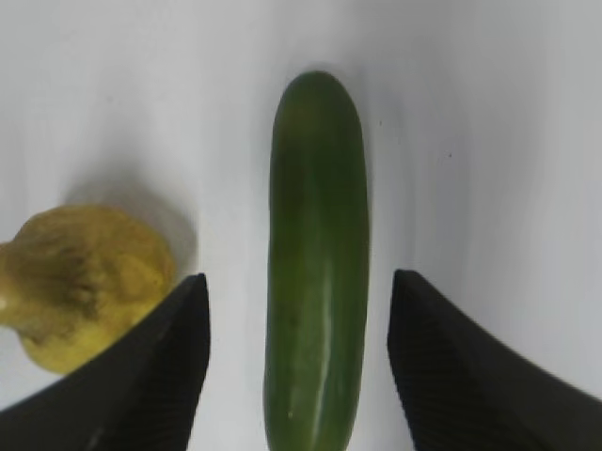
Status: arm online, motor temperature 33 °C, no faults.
<question>Is the spot at [90, 278] nearer to the point the photo was taken from than the spot at pixel [226, 15]? Write 1 for yes and 0 for no.</question>
<answer>1</answer>
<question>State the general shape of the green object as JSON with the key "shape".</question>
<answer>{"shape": "long cylinder with rounded ends"}</answer>
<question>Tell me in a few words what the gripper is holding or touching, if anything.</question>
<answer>nothing</answer>
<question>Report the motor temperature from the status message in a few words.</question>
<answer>33 °C</answer>
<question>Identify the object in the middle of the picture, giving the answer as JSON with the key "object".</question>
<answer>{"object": "cucumber"}</answer>
